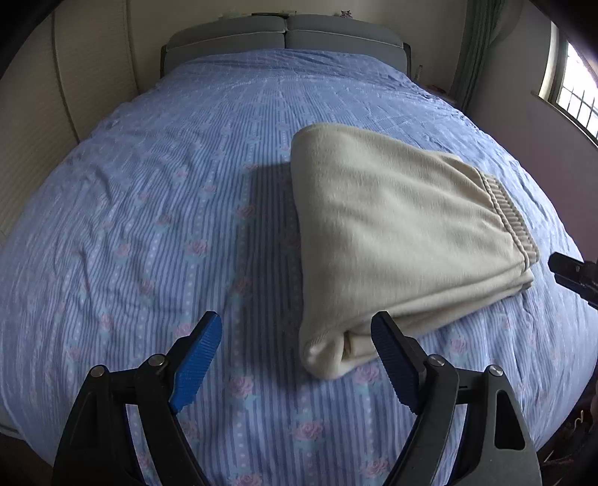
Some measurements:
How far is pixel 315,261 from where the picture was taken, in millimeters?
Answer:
Somewhere near 164 millimeters.
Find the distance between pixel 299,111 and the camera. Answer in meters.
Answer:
Roughly 0.41 meters from the viewpoint.
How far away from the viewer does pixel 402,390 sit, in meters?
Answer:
Looks like 0.07 meters.
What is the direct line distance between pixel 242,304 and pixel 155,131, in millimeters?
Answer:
approx 456 millimeters
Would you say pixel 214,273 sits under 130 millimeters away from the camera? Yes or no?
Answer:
No.
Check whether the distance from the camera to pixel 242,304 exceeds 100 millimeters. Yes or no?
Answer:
Yes.
